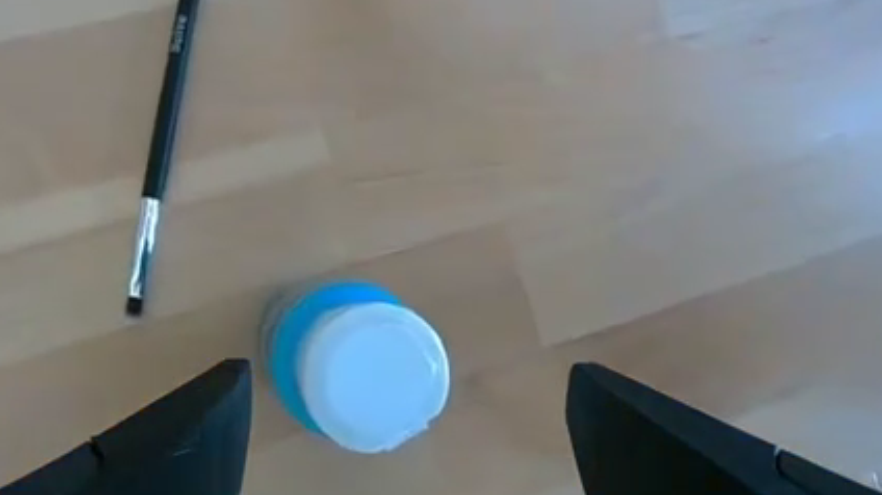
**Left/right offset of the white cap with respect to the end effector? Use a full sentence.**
The horizontal offset in the image from the tool tip to the white cap is 0.5 cm left.

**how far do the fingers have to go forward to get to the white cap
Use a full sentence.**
In the pointing direction, the distance still to close between the jaws and the white cap is 1.1 cm.

